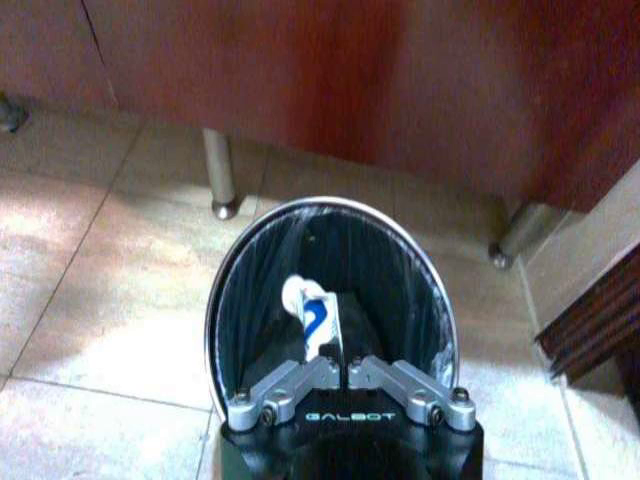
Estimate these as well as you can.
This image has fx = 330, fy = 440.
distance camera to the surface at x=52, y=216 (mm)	640
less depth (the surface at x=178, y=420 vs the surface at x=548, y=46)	surface at x=548, y=46
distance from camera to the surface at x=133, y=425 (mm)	494
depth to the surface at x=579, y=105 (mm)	418
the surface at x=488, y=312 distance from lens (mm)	667
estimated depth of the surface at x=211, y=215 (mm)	691
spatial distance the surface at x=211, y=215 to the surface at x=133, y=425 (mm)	325
